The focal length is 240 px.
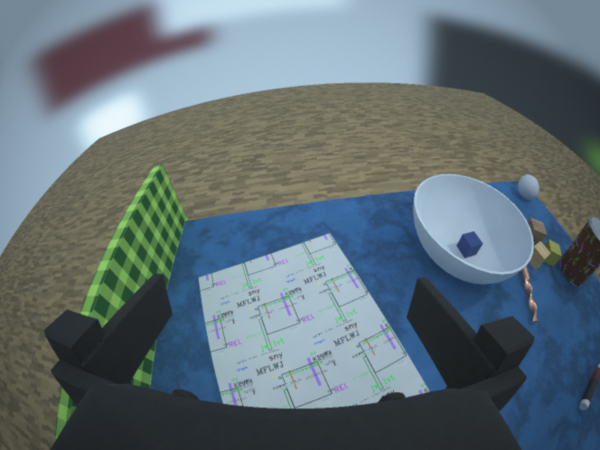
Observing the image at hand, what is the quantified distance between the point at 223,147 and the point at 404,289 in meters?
2.311

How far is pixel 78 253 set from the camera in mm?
1351

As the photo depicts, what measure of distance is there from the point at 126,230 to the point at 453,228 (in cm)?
47.8

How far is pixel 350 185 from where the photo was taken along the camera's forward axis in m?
1.617

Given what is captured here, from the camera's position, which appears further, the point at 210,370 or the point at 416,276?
the point at 416,276

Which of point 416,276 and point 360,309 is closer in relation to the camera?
point 360,309

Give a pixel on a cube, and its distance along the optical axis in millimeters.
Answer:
(539, 255), 261 millimeters

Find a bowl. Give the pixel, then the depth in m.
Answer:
[466,212], 0.352 m

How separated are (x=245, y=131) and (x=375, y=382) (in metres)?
2.666

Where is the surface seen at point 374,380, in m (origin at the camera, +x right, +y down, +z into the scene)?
(0.081, 0.166, 0.215)

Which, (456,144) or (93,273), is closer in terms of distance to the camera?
(93,273)

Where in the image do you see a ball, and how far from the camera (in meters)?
(528, 187), 0.365 meters

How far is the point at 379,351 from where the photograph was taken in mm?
238

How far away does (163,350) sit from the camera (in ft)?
0.816

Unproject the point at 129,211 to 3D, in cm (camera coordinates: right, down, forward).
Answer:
(-22.4, -1.8, 26.5)

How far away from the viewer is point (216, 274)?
333mm

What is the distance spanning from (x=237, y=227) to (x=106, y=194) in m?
2.437

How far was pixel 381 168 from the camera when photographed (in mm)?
1750

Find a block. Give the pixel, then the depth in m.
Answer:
(469, 244), 0.294 m

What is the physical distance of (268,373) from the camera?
231 millimetres

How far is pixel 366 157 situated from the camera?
1.878m
